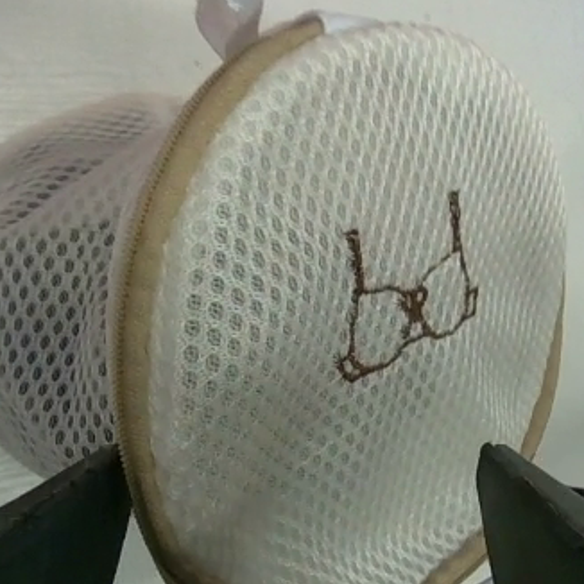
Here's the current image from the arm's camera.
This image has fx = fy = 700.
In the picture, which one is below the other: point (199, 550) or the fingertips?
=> In the picture, point (199, 550) is below the fingertips.
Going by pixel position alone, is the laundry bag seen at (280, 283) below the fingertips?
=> No.
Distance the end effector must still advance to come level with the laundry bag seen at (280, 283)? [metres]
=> Moving straight along its axis, the tool tip reaches the level of the laundry bag seen at (280, 283) after 0.018 m.
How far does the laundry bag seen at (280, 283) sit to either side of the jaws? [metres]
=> The left-right offset of the laundry bag seen at (280, 283) with respect to the end effector is 0.006 m left.
